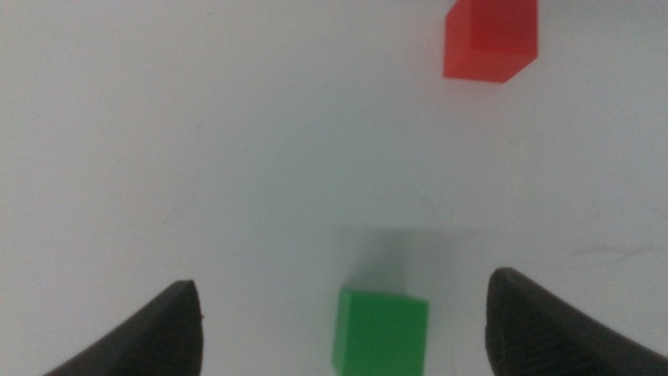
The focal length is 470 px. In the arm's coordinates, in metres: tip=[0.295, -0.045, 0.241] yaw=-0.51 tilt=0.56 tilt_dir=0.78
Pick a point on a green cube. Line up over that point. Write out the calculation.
Green cube: at (381, 331)
Spot straight below the gripper: (290, 286)
Gap right in the image ≈ 0.052 m
Gap up in the image ≈ -0.027 m
Image right, in the arm's axes = (cos(yaw), sin(yaw)) = (cos(-0.51), sin(-0.51)) = (0.873, -0.488)
Image up, in the arm's axes = (-sin(yaw), cos(yaw)) = (0.488, 0.873)
Move = gap right * image right + gap up * image up = 0.052 * (0.873, -0.488) + (-0.027) * (0.488, 0.873) = (0.032, -0.049) m
New position = tip + move = (0.295, -0.045) + (0.032, -0.049) = (0.327, -0.094) m
Distance to move = sqrt(0.032^2 + (-0.049)^2) = 0.059 m
Lined up before moving (within 0.02 m)? 0.059 >= 0.02, so no
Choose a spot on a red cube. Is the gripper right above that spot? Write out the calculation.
Red cube: at (491, 40)
Spot straight below the gripper: (290, 286)
Gap right in the image ≈ 0.131 m
Gap up in the image ≈ 0.159 m
Image right, in the arm's axes = (cos(yaw), sin(yaw)) = (cos(-0.51), sin(-0.51)) = (0.873, -0.488)
Image up, in the arm's axes = (-sin(yaw), cos(yaw)) = (0.488, 0.873)
Move = gap right * image right + gap up * image up = 0.131 * (0.873, -0.488) + 0.159 * (0.488, 0.873) = (0.192, 0.075) m
New position = tip + move = (0.295, -0.045) + (0.192, 0.075) = (0.487, 0.030) m
Distance to move = sqrt(0.192^2 + 0.075^2) = 0.206 m
Lined up (within 0.02 m)? 0.206 >= 0.02, so no
